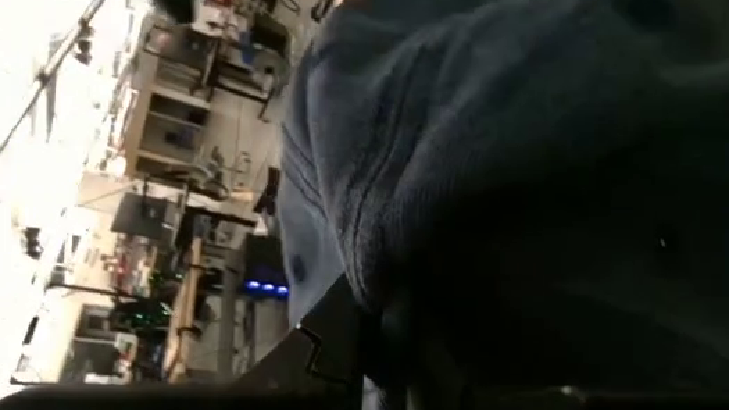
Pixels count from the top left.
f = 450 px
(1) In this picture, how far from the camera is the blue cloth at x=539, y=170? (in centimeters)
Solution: Approximately 7.8 centimeters.
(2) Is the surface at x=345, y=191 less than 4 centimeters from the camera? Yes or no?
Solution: No.
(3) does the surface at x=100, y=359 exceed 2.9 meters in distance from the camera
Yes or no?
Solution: Yes.
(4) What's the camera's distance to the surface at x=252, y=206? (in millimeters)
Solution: Approximately 4751 millimeters.
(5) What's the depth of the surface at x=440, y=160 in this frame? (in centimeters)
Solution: Approximately 7.7 centimeters.
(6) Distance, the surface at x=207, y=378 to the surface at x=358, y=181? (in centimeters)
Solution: Approximately 343.4 centimeters.
